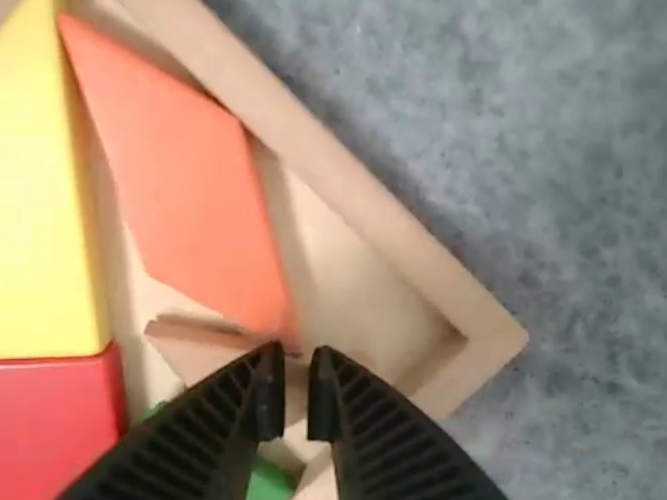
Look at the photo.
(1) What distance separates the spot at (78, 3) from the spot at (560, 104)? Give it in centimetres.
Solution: 9.1 centimetres
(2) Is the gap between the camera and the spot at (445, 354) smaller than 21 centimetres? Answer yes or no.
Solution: yes
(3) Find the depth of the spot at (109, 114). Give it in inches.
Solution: 4.3 inches
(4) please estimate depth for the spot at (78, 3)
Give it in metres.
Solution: 0.108 metres
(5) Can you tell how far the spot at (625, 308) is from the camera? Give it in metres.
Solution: 0.133 metres
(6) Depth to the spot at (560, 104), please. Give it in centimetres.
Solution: 12.1 centimetres
